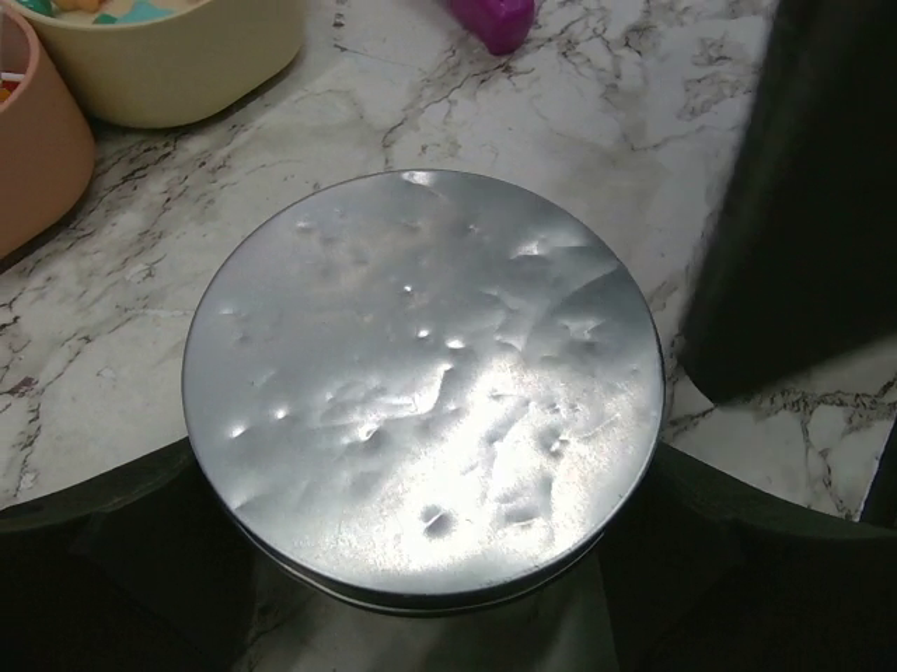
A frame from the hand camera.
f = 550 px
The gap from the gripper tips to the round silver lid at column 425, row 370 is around 60 mm.
